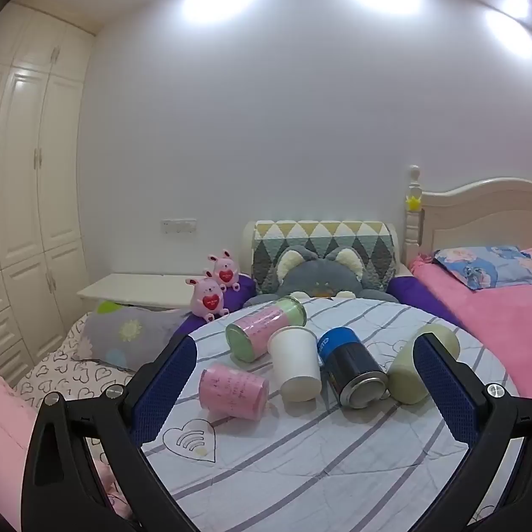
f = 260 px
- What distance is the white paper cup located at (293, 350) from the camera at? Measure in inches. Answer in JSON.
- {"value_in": 12.5}
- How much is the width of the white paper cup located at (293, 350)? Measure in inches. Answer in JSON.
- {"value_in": 2.2}
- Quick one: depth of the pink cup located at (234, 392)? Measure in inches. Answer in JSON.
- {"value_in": 9.7}
